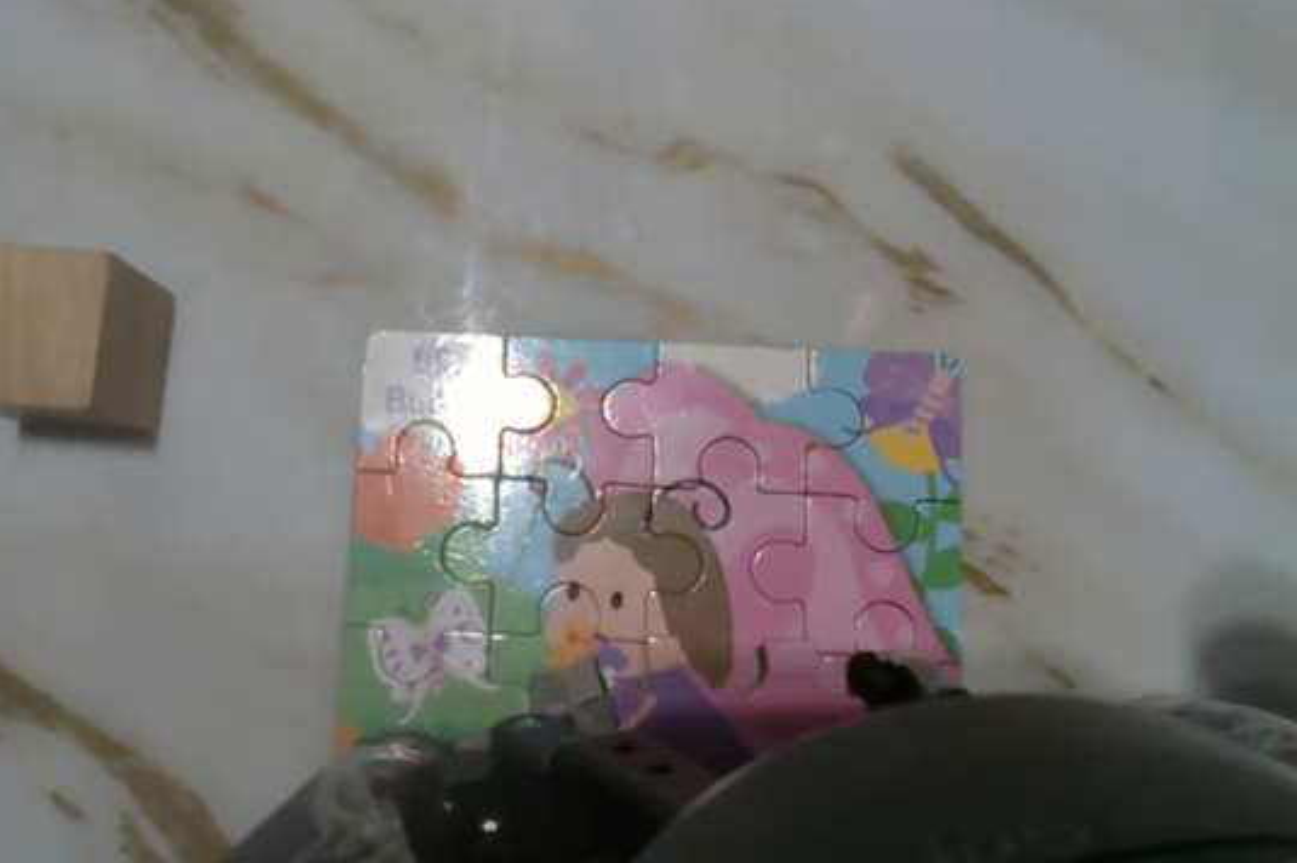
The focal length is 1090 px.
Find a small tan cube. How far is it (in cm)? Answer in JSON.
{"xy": [61, 316], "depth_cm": 20.0}
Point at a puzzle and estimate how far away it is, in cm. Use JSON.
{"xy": [653, 510], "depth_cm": 21.7}
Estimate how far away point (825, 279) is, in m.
0.23
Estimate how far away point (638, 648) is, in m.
0.21
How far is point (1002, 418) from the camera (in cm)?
22.0
